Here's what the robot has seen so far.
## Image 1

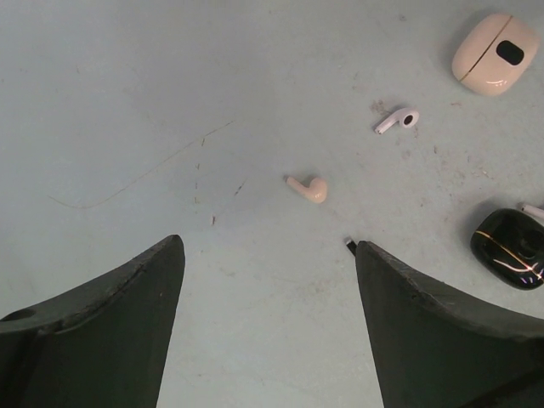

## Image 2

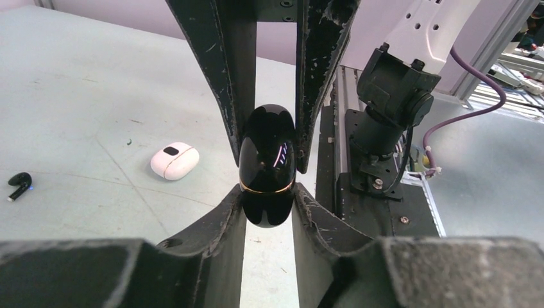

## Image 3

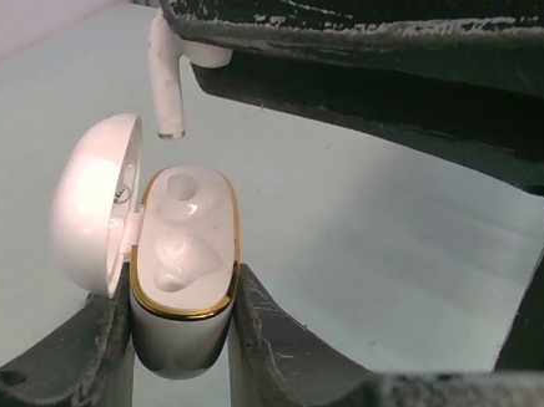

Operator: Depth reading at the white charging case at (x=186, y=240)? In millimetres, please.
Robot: 117 millimeters.
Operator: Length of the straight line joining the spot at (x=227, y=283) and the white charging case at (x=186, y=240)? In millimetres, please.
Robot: 15 millimeters.
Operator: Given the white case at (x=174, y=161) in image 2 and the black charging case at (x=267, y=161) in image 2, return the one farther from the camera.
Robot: The white case.
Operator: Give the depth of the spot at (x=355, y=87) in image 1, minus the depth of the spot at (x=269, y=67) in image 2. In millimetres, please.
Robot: -327 millimeters.
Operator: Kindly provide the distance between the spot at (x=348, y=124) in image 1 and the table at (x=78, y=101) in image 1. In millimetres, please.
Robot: 222 millimeters.
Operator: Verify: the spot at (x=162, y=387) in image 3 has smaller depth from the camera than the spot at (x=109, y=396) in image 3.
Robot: No.
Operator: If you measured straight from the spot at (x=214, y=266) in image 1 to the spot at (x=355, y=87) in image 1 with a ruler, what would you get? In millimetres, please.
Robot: 175 millimeters.
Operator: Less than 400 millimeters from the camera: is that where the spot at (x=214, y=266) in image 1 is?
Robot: Yes.
